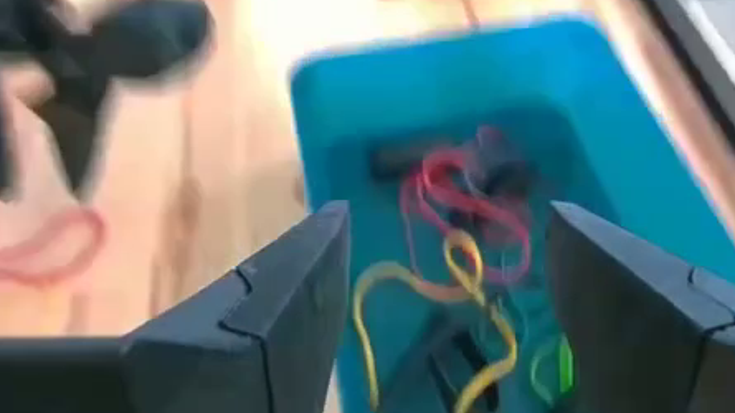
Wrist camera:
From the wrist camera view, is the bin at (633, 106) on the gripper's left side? Nope
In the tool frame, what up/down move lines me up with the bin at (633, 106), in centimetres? Down: 3.2 centimetres
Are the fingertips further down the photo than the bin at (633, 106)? Yep
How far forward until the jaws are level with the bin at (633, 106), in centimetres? 18.6 centimetres
